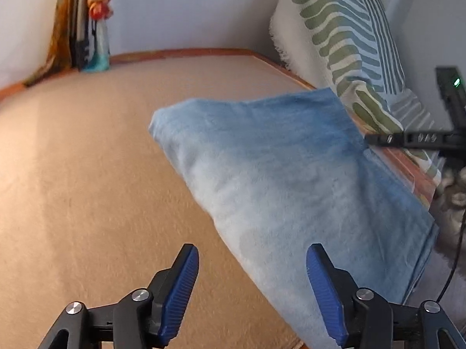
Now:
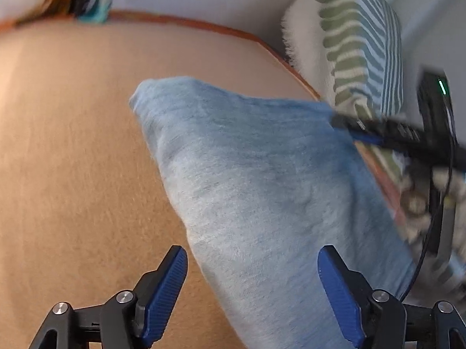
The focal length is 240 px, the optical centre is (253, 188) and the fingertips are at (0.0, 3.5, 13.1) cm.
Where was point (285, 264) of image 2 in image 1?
[298, 232]
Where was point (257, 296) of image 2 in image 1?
[278, 259]
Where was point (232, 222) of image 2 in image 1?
[248, 204]
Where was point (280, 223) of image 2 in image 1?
[290, 199]
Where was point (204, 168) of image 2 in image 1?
[219, 167]
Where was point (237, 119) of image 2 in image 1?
[241, 123]
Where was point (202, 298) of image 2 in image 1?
[235, 276]
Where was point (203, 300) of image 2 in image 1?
[237, 277]
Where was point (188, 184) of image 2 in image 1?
[208, 182]
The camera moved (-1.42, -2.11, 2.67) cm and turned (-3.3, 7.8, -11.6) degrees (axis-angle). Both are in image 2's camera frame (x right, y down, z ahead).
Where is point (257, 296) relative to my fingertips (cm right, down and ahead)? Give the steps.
In image 1: (278, 259)
Lens distortion: too large to triangulate
Depth by eye ≈ 11.7 cm
Right of the camera ≈ 0.2 cm
Down from the camera ≈ 5.6 cm
From the fingertips = (right, down, depth) - fingertips = (0.2, 5.6, 11.7) - (0.0, 3.5, 13.1) = (0.2, 2.1, -1.4) cm
Between the fingers? maybe
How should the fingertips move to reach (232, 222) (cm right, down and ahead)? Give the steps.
In image 1: (248, 204)
Lens distortion: small
Without the rotation = (248, 204) rotated by (3.3, -7.8, 11.6) degrees = (214, 186)
Disparity in y = 186 - 222 = -36 px
Pixels from centre = 186 - 188 = -2 px
Depth = (focal length · move down - pixels from centre · move ahead) / disparity = (240 · (-2.11) - (-2) · 2.67) / (-36) = (-506.4 - (-5.34)) / (-36) = -501.06 / (-36) = 13.9 cm
Right of the camera = (x - centre x) · depth / focal length = (232 - 253) · 13.9 / 240 = -1.2 cm
Down from the camera = (y - centre y) · depth / focal length = (222 - 188) · 13.9 / 240 = 2.0 cm
From the fingertips = (right, down, depth) - fingertips = (-1.2, 2.0, 13.9) - (0.0, 3.5, 13.1) = (-1.2, -1.5, 0.8) cm
Between the fingers? maybe
